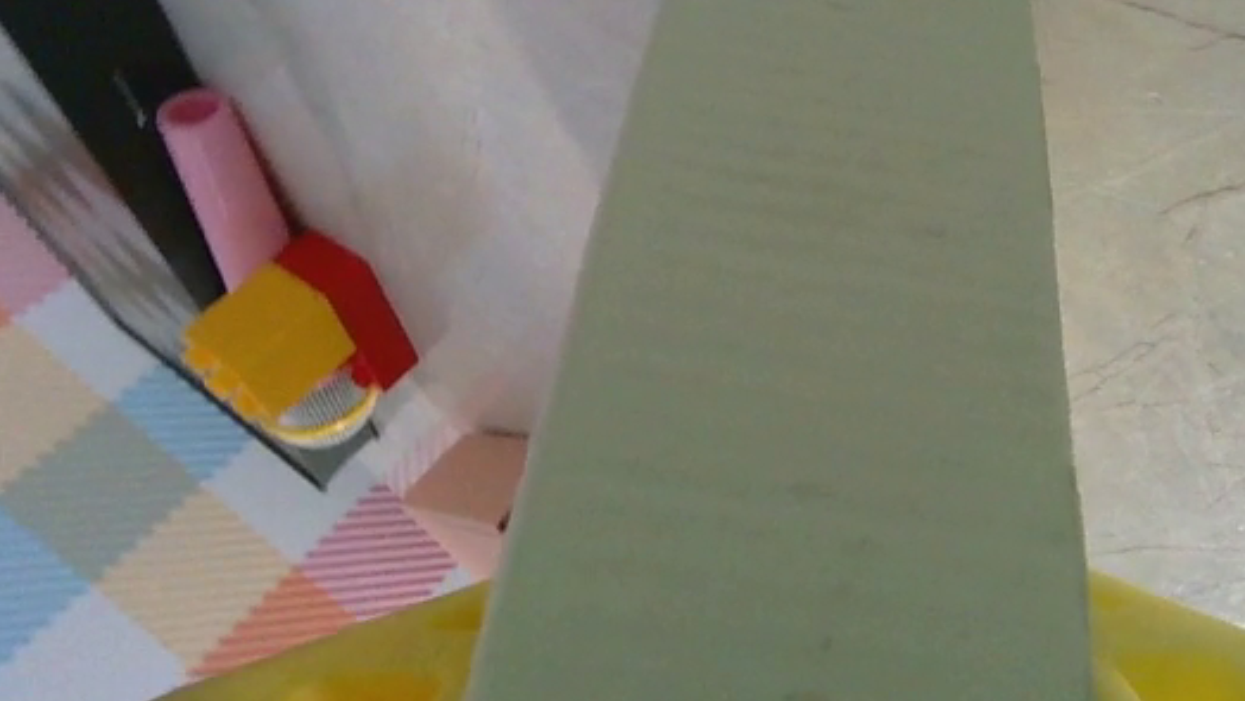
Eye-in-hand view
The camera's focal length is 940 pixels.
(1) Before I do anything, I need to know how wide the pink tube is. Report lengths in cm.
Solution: 2.5
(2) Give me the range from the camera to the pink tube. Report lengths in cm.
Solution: 30.0
